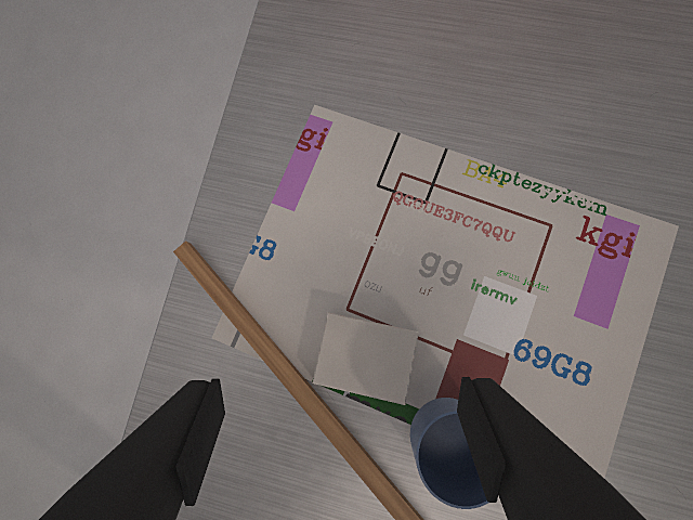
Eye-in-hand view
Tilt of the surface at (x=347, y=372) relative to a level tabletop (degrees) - 0 degrees
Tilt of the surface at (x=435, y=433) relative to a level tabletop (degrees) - 0 degrees
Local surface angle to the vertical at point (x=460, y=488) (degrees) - 0 degrees
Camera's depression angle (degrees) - 79 degrees
